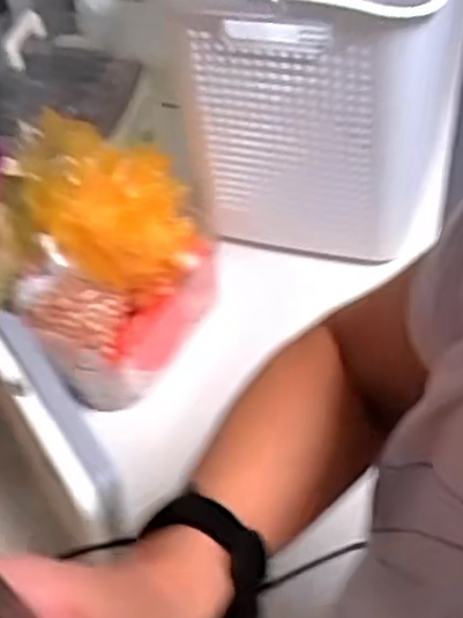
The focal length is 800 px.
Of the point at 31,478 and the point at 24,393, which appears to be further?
the point at 31,478

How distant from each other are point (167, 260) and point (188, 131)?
14.10 inches

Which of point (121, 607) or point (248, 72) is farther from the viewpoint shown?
point (248, 72)

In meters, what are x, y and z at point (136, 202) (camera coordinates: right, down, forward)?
(-0.102, -0.115, 0.860)

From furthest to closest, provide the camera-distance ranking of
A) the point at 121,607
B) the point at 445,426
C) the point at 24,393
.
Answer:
the point at 24,393, the point at 445,426, the point at 121,607

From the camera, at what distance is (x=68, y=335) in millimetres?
807

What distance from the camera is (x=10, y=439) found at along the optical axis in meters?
0.872

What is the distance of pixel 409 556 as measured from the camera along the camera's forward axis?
1.316 feet

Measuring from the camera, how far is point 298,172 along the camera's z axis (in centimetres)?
86.0

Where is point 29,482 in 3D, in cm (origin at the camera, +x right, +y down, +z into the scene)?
(-21.4, 18.3, 85.0)

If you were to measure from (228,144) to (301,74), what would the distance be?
13.7 cm

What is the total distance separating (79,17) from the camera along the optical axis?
3.352 feet

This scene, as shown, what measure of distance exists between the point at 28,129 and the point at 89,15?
29.9cm

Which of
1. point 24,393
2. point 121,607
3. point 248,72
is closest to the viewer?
point 121,607

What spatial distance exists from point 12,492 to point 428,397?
1.841 ft

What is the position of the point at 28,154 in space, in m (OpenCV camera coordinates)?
(-0.207, -0.158, 0.809)

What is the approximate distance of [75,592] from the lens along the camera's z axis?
1.014ft

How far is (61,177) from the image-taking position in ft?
2.663

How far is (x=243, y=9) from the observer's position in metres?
0.695

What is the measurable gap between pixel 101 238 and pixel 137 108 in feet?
1.043

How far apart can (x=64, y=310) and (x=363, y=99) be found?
1.180 feet

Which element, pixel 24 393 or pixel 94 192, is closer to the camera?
pixel 24 393

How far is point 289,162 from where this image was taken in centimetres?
85.1
